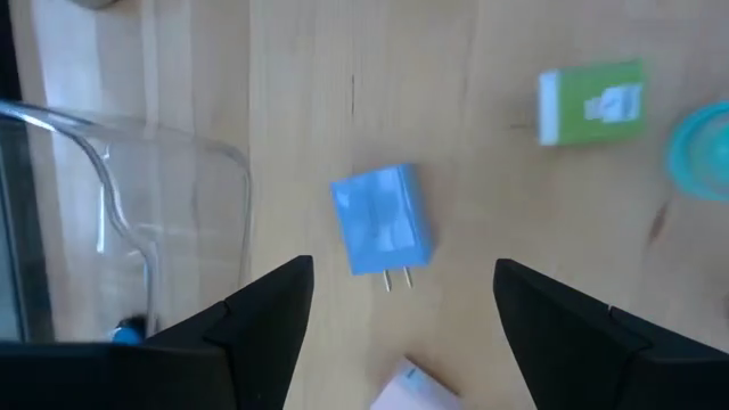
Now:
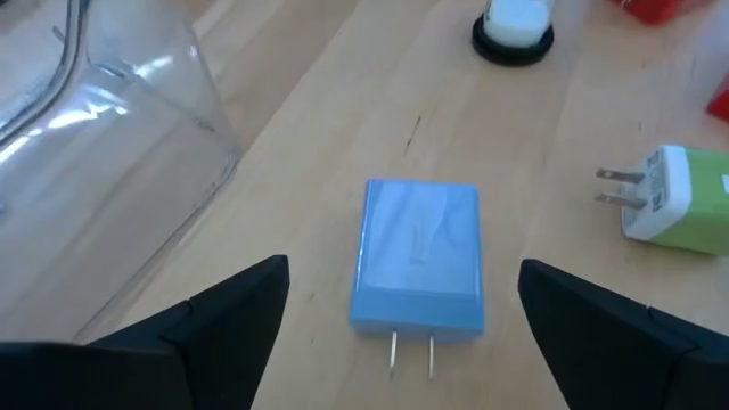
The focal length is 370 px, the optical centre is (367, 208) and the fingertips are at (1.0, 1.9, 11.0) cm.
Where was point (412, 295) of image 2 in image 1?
[382, 253]
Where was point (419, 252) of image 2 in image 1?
[376, 226]
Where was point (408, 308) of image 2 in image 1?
[383, 260]
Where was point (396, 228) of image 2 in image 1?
[358, 215]
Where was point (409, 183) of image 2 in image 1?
[354, 180]
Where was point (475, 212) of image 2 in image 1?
[402, 188]
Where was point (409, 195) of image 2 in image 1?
[357, 190]
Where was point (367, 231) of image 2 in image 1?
[342, 224]
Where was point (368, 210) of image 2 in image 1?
[337, 208]
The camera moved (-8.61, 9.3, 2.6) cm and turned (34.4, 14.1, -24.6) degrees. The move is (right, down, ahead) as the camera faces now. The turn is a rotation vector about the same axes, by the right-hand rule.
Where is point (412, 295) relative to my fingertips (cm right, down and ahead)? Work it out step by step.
Match in image 1: (382, 253)
Lens distortion: small
Corrected for the turn = (382, 253) rotated by (-34.4, -14.1, 24.6) degrees = (191, 511)
Disparity in x = 191 - 412 = -221 px
Pixels from centre = 191 - 367 = -176 px
Depth = (focal length × move right - pixels from centre × move ahead) / disparity = (370 × (-8.61) - (-176) × 2.6) / (-221) = (-3185.7 - (-457.6)) / (-221) = -2728.1 / (-221) = 12.3 cm
Right of the camera = (x - centre x) × depth / focal length = (412 - 367) × 12.3 / 370 = 1.5 cm
Down from the camera = (y - centre y) × depth / focal length = (295 - 208) × 12.3 / 370 = 2.9 cm
From the fingertips = (right, down, depth) - fingertips = (1.5, 2.9, 12.3) - (1.0, 1.9, 11.0) = (0.5, 1.0, 1.3) cm
Between the fingers? maybe
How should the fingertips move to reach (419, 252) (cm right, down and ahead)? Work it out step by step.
Match in image 1: (376, 226)
Lens distortion: small
Corrected for the turn = (376, 226) rotated by (-34.4, -14.1, 24.6) degrees = (205, 466)
Disparity in x = 205 - 419 = -214 px
Pixels from centre = 205 - 367 = -162 px
Depth = (focal length × move right - pixels from centre × move ahead) / disparity = (370 × (-8.61) - (-162) × 2.6) / (-214) = (-3185.7 - (-421.2)) / (-214) = -2764.5 / (-214) = 12.9 cm
Right of the camera = (x - centre x) × depth / focal length = (419 - 367) × 12.9 / 370 = 1.8 cm
Down from the camera = (y - centre y) × depth / focal length = (252 - 208) × 12.9 / 370 = 1.5 cm
From the fingertips = (right, down, depth) - fingertips = (1.8, 1.5, 12.9) - (1.0, 1.9, 11.0) = (0.8, -0.4, 1.9) cm
Between the fingers? no
